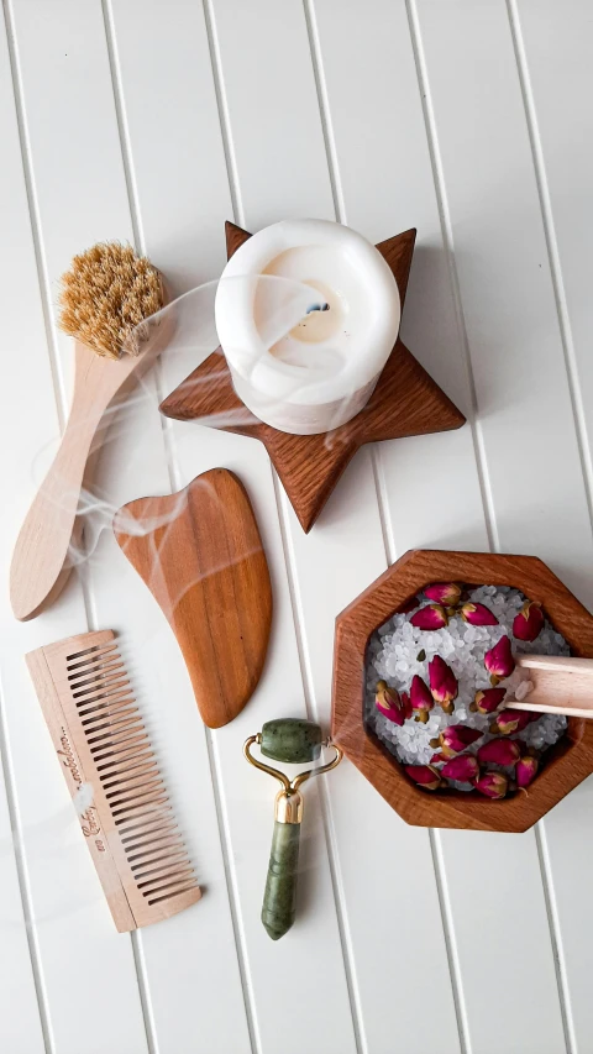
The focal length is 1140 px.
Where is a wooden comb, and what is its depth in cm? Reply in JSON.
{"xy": [113, 779], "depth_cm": 44.5}
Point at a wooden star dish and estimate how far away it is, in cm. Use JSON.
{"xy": [339, 445], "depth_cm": 50.8}
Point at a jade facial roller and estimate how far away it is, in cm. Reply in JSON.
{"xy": [288, 809], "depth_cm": 51.8}
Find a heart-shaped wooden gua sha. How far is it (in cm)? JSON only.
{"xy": [205, 585], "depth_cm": 48.6}
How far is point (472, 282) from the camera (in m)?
0.553
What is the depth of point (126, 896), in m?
0.528
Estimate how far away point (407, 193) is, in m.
0.552
